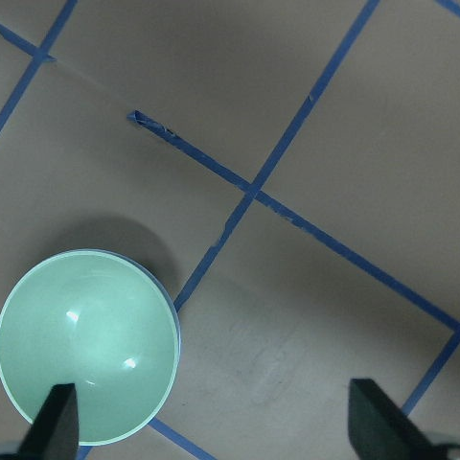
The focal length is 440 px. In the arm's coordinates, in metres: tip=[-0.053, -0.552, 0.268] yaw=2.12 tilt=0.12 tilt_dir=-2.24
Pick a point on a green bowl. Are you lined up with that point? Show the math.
Green bowl: pixel (87, 345)
Where the gripper would land: (201, 290)
Offset right in the picture ≈ -0.109 m
Offset up in the picture ≈ -0.049 m
Picture right, in the arm's axes = (cos(yaw), sin(yaw)) = (cos(2.12), sin(2.12)) = (-0.522, 0.853)
Picture up, in the arm's axes = (-sin(yaw), cos(yaw)) = (-0.853, -0.522)
Move = offset right * picture right + offset up * picture up = -0.109 * (-0.522, 0.853) + (-0.049) * (-0.853, -0.522) = (0.099, -0.067) m
Target = tip + move = (-0.053, -0.552) + (0.099, -0.067) = (0.046, -0.619) m
Length of the move = sqrt(0.099^2 + (-0.067)^2) = 0.120 m
Lined up (within 0.02 m)? 0.120 >= 0.02, so no
